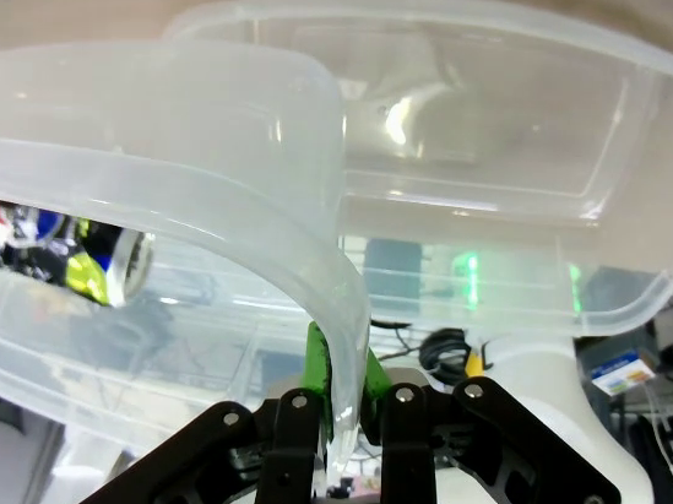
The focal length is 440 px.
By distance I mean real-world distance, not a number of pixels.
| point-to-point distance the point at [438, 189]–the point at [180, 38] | 22.1 centimetres. |
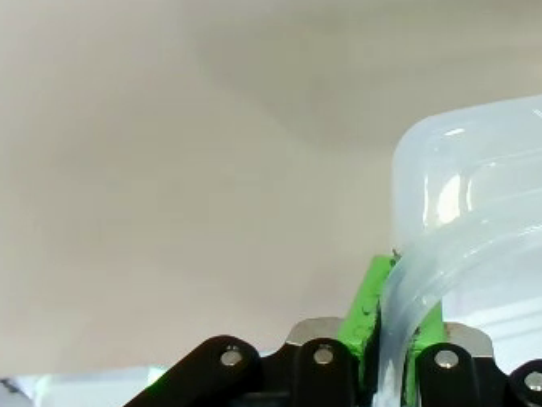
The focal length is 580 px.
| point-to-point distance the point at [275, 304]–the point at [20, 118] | 21.5 centimetres. |
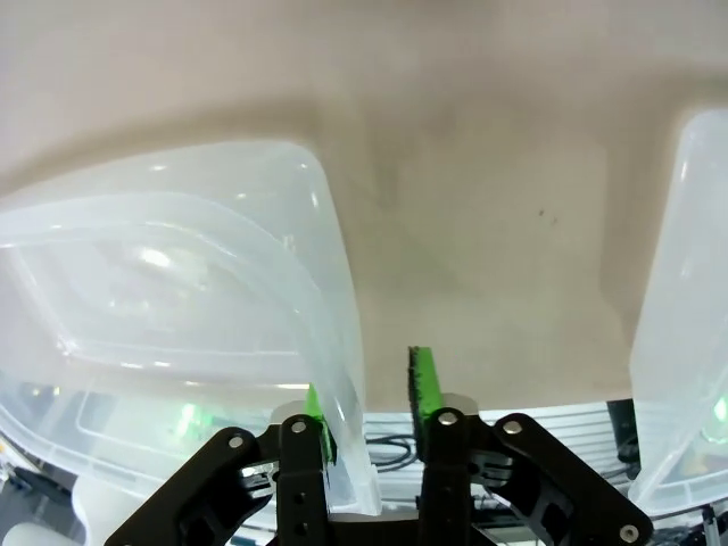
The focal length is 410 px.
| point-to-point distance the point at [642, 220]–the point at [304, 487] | 18.4 centimetres. |
